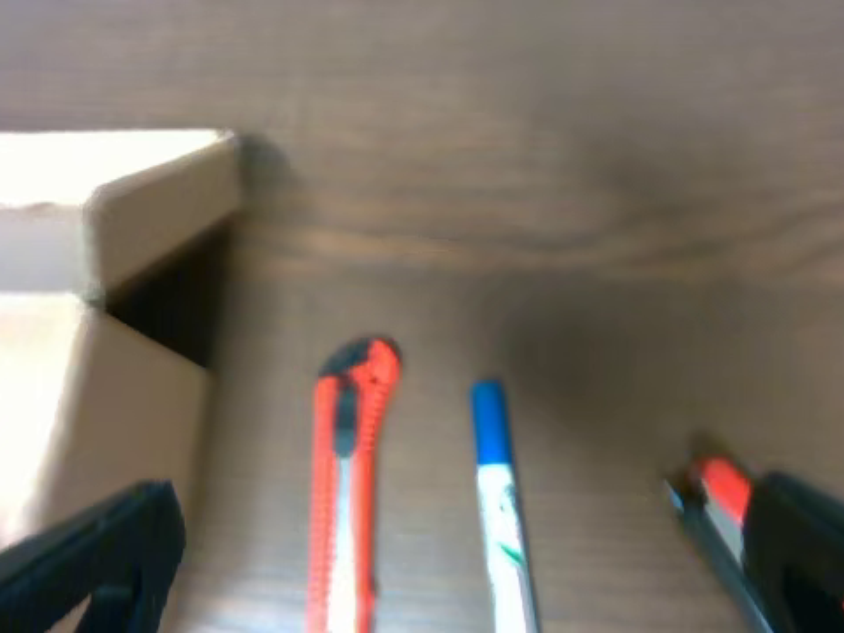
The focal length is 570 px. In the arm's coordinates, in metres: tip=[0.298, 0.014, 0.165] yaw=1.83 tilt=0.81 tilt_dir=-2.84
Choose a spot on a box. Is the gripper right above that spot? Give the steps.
Box: at (23, 203)
Going straight down, the gripper lands at: (471, 534)
Offset right in the image ≈ -0.246 m
Offset up in the image ≈ 0.167 m
Image right, in the arm's axes = (cos(yaw), sin(yaw)) = (cos(1.83), sin(1.83)) = (-0.256, 0.967)
Image up, in the arm's axes = (-sin(yaw), cos(yaw)) = (-0.967, -0.256)
Move = offset right × image right + offset up × image up = -0.246 × (-0.256, 0.967) + 0.167 × (-0.967, -0.256) = (-0.099, -0.281) m
Goal = tip + move = (0.298, 0.014) + (-0.099, -0.281) = (0.199, -0.267) m
Length of the move = √((-0.099)² + (-0.281)²) = 0.298 m
Lined up (within 0.02 m)? 0.298 ≥ 0.02, so no
